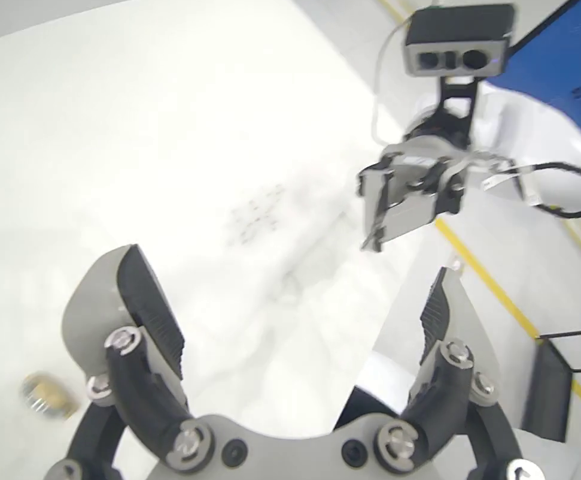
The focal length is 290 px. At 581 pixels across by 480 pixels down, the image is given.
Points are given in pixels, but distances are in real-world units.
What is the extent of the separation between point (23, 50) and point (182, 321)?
353mm

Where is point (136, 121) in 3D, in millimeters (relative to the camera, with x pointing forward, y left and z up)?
(346, 182, 140)

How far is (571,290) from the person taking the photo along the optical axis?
89.28 inches

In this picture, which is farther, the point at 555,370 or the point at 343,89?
the point at 555,370

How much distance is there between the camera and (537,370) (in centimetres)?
159.9

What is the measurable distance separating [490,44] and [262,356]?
0.350m

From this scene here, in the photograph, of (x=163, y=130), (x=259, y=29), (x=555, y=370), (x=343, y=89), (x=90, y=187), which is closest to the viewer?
(x=90, y=187)

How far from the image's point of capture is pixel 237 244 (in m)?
0.353

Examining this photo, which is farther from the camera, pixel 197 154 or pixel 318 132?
pixel 318 132

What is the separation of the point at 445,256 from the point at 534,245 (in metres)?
1.158

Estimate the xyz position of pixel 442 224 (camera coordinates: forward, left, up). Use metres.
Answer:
(1.686, -0.915, 0.095)

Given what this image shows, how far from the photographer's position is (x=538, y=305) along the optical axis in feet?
6.262

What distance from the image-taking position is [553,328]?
1.920 m

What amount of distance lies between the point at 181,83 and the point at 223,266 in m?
0.256

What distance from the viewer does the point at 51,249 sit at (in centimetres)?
26.6

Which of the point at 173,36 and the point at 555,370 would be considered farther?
the point at 555,370

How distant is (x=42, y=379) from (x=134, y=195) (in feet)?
0.626

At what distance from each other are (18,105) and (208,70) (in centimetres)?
23.4

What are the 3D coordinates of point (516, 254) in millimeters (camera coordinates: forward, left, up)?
(1976, -1645, -106)

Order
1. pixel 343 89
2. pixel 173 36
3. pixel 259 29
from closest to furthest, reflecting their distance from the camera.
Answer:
pixel 173 36, pixel 259 29, pixel 343 89

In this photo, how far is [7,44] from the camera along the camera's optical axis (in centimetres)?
30.7

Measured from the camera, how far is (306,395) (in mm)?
334

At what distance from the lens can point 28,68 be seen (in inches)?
12.16
